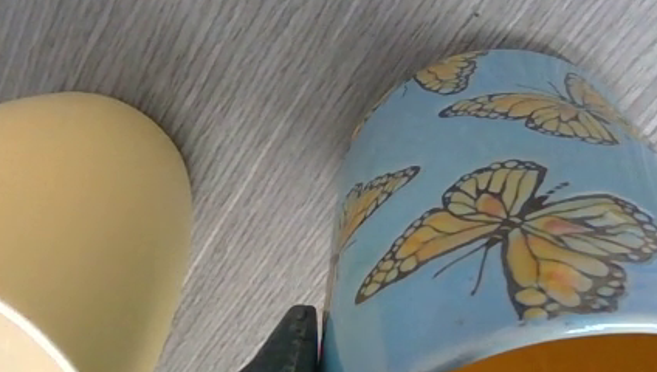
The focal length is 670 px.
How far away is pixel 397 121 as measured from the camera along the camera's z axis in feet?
0.51

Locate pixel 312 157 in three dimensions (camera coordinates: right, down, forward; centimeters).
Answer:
(-0.5, -0.8, 20.9)

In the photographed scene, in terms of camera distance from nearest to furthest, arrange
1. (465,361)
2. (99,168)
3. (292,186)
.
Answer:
(465,361) → (99,168) → (292,186)

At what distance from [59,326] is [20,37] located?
11.4 centimetres

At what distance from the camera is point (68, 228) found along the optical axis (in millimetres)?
135

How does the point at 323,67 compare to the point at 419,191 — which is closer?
the point at 419,191

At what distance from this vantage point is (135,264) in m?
0.15

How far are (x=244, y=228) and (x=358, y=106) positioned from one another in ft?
0.19

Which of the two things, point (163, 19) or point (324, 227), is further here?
point (324, 227)

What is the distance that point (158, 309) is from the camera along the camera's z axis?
161 mm

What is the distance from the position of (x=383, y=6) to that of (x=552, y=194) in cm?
9.8

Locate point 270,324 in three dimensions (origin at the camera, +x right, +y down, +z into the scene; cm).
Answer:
(-2.1, 5.1, 24.1)

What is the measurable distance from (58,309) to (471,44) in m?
0.13

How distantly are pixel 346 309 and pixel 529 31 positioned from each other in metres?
0.11

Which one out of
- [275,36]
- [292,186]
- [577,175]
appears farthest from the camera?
[292,186]

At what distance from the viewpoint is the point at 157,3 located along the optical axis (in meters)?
0.19

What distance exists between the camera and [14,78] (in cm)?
20.7

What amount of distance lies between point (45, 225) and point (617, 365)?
0.397 ft

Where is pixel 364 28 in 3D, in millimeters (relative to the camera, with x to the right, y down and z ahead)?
(10, -43, 190)

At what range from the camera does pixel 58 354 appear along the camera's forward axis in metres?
0.12

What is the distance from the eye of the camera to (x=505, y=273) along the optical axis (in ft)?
0.30

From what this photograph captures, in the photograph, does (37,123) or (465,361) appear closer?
(465,361)

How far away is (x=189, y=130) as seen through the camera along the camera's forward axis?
0.685ft
